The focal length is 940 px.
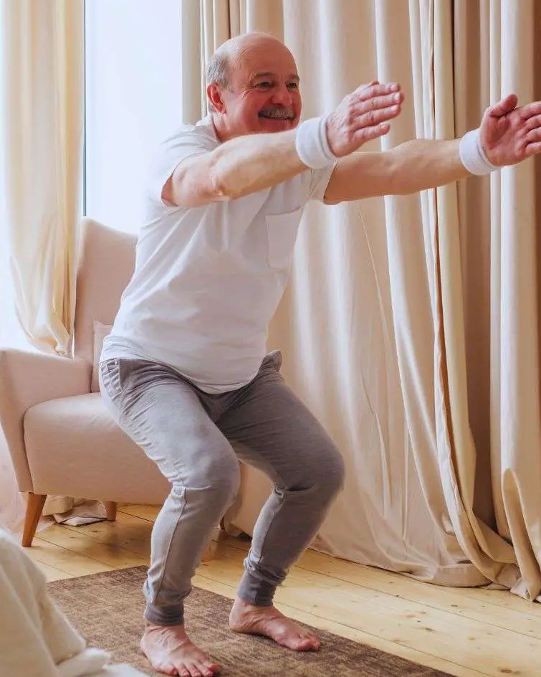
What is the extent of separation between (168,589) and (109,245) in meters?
1.74

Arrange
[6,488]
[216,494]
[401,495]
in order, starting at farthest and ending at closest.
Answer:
1. [6,488]
2. [401,495]
3. [216,494]

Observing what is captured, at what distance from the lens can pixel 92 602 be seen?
2383 millimetres

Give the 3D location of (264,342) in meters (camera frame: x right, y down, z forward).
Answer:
(-0.01, 0.01, 2.09)

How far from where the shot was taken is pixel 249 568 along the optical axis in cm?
214

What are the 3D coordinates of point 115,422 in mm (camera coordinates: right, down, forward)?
(-475, 257, 2869)

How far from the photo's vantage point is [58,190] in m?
3.49

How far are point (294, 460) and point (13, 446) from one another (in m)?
1.28

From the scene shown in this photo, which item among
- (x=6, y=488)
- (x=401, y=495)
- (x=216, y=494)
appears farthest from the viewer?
(x=6, y=488)

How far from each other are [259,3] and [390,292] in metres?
1.04

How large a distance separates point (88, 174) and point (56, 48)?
65cm

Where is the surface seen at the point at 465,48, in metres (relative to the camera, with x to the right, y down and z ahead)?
(0.53, -0.79, 2.55)

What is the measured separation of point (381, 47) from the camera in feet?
8.82

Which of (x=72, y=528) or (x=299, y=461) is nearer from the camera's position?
(x=299, y=461)

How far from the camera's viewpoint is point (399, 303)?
2676mm

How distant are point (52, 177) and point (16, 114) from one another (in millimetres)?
255

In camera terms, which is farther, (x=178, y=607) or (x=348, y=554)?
(x=348, y=554)

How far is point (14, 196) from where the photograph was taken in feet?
11.1

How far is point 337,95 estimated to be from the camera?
283cm

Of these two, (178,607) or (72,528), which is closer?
(178,607)

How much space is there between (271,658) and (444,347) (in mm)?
1005

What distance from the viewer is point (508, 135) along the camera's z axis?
1.58 metres

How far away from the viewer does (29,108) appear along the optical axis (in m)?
3.42
